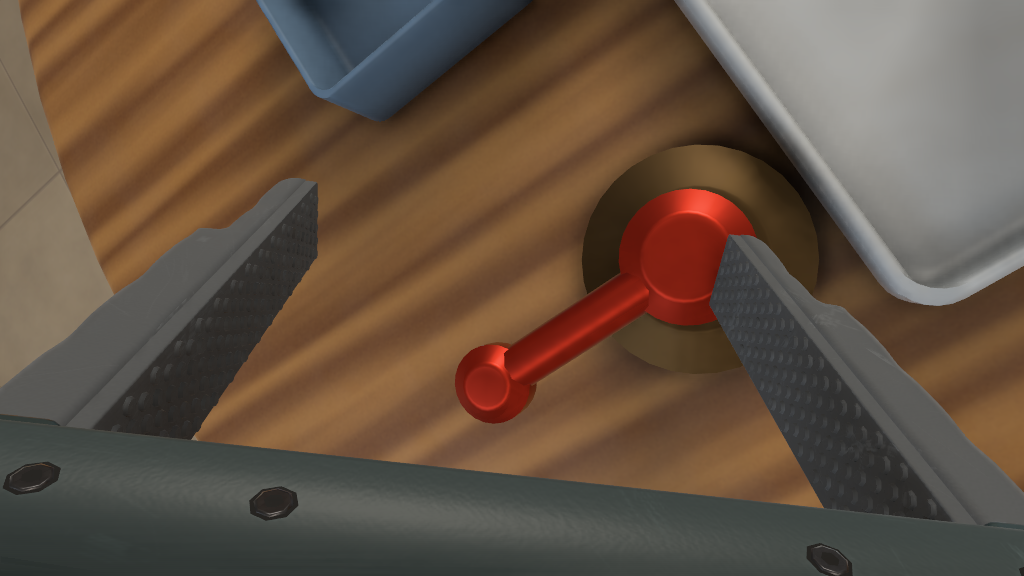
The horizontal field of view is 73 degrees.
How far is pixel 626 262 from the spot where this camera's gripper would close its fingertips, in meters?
0.039

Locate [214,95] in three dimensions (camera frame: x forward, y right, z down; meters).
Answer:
(0.349, -0.151, -0.097)

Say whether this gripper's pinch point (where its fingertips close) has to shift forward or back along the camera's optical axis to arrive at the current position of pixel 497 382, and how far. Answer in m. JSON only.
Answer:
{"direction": "forward", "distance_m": 0.028}

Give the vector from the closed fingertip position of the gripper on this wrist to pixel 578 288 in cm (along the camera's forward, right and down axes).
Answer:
(8.7, 2.6, 1.3)

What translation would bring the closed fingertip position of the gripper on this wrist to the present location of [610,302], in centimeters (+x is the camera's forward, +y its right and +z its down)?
(1.7, 3.0, 1.8)

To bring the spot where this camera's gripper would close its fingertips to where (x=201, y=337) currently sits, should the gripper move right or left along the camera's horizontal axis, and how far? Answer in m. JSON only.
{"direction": "left", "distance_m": 0.060}

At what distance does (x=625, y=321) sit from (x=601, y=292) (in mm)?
12

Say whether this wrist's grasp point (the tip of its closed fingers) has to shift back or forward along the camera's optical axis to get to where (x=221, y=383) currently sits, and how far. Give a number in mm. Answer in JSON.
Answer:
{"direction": "back", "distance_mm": 69}

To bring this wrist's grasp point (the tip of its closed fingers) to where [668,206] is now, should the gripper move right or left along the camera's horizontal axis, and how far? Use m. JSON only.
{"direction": "right", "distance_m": 0.047}

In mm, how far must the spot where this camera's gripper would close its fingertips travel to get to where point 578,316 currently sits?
36

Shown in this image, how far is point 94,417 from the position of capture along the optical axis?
0.095 metres

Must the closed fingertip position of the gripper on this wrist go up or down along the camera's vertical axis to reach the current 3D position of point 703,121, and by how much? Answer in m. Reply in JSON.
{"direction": "up", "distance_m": 0.054}

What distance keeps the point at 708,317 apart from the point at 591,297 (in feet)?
0.125

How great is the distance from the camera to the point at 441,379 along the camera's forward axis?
315mm

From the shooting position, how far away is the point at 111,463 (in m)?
0.072

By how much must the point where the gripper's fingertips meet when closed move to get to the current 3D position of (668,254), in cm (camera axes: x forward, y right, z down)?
(1.0, 4.7, 0.2)

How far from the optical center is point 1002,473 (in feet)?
0.364

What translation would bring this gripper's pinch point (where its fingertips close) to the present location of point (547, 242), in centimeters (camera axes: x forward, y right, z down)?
(9.1, 1.3, -0.7)

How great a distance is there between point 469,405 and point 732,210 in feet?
0.359

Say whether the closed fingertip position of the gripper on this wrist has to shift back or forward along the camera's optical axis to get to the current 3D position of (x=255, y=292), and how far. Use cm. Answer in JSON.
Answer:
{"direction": "back", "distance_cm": 5.4}
